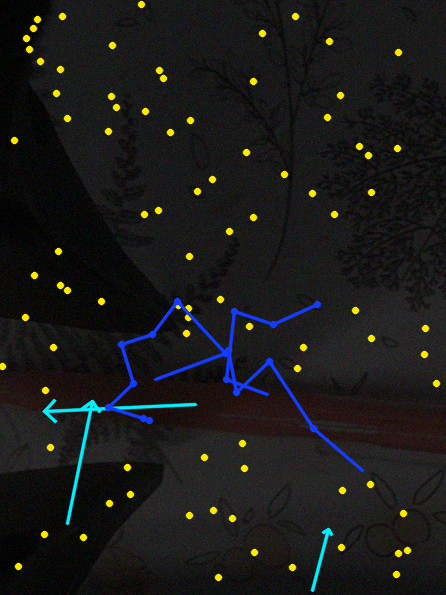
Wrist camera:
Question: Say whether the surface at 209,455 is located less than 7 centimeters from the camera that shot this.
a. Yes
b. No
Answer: b. No

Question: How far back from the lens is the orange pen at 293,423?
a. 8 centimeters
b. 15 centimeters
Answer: b. 15 centimeters

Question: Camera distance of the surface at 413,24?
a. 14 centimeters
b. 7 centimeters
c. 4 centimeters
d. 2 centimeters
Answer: a. 14 centimeters

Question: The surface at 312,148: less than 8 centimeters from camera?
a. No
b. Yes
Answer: a. No

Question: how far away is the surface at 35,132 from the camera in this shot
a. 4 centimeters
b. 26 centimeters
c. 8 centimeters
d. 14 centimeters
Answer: c. 8 centimeters

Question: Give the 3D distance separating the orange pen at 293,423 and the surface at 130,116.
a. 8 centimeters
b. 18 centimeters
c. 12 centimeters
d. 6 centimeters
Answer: a. 8 centimeters

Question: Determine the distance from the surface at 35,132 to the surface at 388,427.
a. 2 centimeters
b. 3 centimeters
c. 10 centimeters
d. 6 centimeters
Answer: c. 10 centimeters

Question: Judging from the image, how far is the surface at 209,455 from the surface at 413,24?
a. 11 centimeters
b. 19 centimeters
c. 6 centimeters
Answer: a. 11 centimeters

